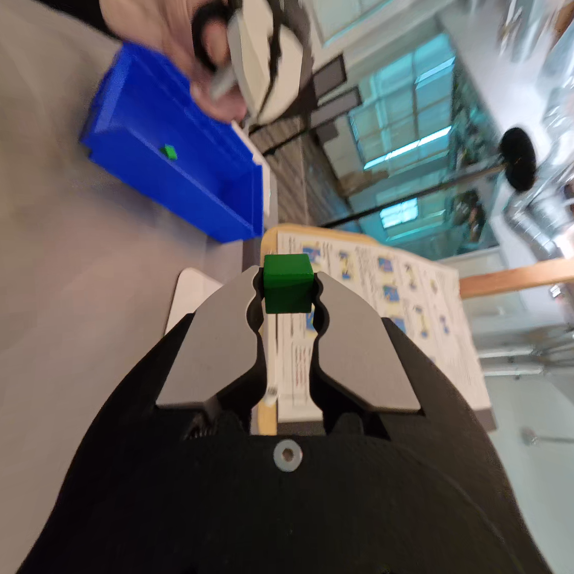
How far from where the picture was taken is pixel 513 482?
3.096 meters

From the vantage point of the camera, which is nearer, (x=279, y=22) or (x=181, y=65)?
(x=279, y=22)

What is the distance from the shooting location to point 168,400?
64 millimetres

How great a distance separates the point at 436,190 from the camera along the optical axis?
1671mm

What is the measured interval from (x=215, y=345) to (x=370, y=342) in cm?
5.2

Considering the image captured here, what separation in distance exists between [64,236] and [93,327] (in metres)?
0.114

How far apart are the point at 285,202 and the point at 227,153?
2.668 m

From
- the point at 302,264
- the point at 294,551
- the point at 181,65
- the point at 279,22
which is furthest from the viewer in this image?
the point at 181,65

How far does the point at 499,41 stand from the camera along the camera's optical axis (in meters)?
2.865

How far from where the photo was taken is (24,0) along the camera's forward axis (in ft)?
1.007

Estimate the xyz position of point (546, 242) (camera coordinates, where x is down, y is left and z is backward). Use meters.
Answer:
(-0.510, -2.958, -2.750)

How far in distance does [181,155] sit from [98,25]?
26.8 cm

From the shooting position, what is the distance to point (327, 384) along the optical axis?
0.069m

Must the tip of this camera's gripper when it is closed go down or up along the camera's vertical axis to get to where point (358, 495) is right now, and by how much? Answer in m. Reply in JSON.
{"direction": "down", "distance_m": 0.046}

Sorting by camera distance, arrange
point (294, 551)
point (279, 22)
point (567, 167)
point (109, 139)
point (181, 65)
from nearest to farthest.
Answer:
point (294, 551), point (279, 22), point (181, 65), point (109, 139), point (567, 167)

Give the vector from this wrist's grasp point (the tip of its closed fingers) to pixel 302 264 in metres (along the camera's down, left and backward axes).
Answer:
(-0.004, -0.007, 0.018)

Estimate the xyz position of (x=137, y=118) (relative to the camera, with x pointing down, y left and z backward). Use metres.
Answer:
(-0.292, 0.260, -0.417)

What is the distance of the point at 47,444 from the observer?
238mm

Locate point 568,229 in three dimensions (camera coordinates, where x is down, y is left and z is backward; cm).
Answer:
(-53.8, -262.9, -225.2)

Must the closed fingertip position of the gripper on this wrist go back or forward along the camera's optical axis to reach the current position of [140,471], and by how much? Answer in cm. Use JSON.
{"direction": "back", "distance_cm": 9.7}

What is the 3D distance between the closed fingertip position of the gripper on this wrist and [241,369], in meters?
0.081

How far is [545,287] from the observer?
10.049ft

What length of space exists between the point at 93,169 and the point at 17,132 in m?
0.073

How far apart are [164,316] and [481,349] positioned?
4.468 metres

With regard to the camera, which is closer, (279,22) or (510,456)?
(279,22)

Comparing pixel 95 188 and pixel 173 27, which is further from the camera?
pixel 95 188

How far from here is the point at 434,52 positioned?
4.274m
